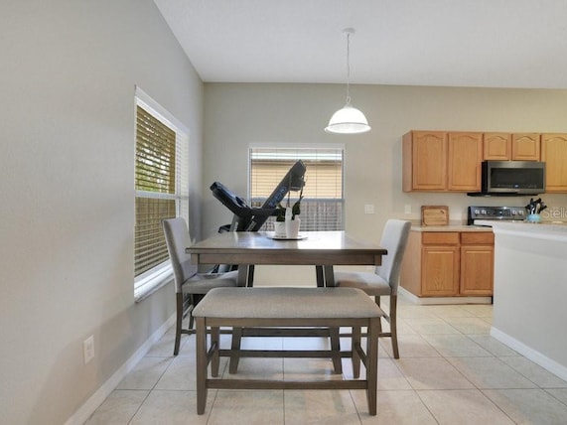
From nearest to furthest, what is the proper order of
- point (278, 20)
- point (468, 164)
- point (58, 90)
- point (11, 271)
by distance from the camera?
point (11, 271)
point (58, 90)
point (278, 20)
point (468, 164)

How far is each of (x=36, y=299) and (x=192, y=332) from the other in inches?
45.5

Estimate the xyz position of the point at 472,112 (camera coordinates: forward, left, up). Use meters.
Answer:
(4.05, -2.45, 1.29)

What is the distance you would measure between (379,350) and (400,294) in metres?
1.72

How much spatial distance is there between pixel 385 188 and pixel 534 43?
2003 mm

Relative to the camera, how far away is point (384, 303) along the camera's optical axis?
3600 millimetres

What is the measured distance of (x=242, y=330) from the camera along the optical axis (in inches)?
87.6

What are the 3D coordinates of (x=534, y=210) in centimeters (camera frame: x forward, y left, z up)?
(366, -294, 3)

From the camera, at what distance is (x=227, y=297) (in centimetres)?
171

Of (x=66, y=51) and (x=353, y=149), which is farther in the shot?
(x=353, y=149)

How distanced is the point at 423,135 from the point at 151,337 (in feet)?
11.7

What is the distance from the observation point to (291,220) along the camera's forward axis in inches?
86.9

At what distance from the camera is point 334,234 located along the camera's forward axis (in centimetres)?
262

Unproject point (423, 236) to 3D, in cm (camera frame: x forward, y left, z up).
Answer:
(353, -158, -27)

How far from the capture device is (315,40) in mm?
2973

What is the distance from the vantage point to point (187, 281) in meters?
2.31

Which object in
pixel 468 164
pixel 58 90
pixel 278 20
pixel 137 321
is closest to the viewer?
pixel 58 90

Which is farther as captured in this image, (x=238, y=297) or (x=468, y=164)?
(x=468, y=164)

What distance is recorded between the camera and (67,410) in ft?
4.80

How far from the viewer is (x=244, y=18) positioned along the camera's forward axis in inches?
104

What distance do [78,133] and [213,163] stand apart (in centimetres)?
253

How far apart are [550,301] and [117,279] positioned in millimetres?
2820
